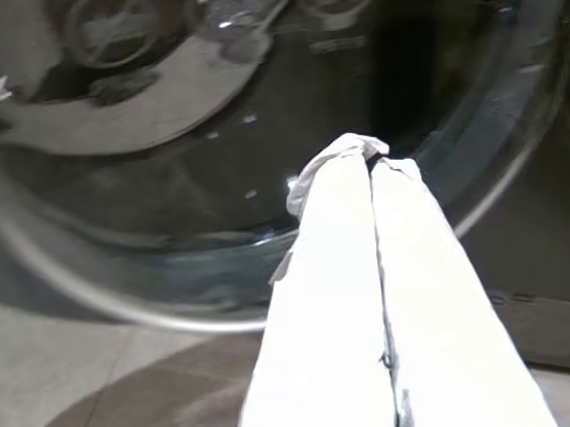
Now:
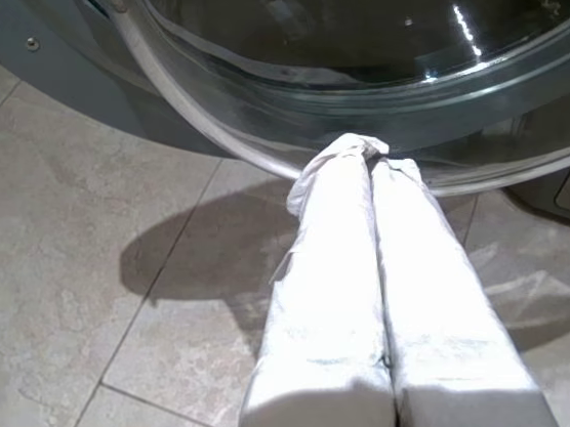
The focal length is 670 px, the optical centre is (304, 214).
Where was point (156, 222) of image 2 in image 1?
[65, 408]
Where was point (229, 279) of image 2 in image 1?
out of view
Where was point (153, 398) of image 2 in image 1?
out of view
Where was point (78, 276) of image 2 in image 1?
out of view
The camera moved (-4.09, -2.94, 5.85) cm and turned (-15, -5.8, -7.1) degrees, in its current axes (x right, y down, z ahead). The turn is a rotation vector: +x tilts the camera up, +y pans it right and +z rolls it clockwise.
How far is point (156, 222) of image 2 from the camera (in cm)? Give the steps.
In image 1: (65, 408)
Lens distortion: small
With the camera's turn undone = (65, 408) rotated by (15, 5.8, 7.1) degrees = (136, 200)
Disparity in y = 200 - 222 = -22 px
Pixels from centre = 200 - 214 = -14 px
Depth = (focal length × move down - pixels from centre × move ahead) / disparity = (670 × (-2.94) - (-14) × 5.85) / (-22) = (-1969.8 - (-81.9)) / (-22) = -1887.9 / (-22) = 85.8 cm
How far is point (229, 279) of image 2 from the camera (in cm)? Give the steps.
In image 1: out of view, so can't triangulate
Depth by eye ≈ 81.0 cm
